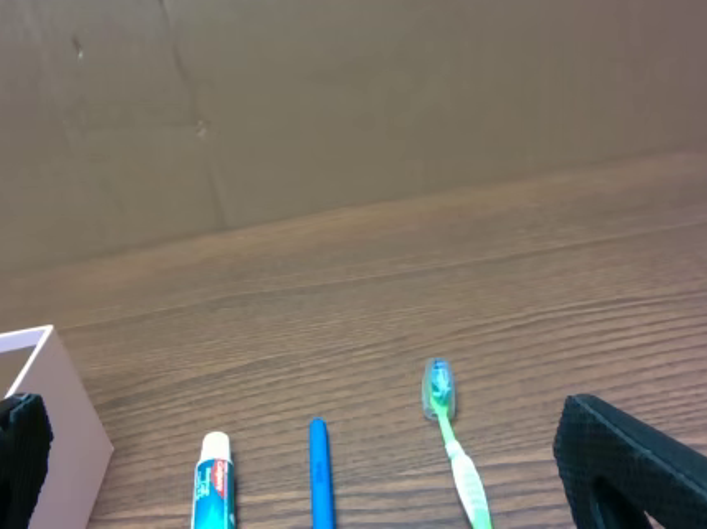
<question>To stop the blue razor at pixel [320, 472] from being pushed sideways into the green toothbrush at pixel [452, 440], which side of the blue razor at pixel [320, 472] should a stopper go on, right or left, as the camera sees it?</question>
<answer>right</answer>
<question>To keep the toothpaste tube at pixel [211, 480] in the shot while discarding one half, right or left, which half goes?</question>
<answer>right</answer>
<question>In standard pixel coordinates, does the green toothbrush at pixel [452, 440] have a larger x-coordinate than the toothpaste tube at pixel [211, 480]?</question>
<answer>yes</answer>
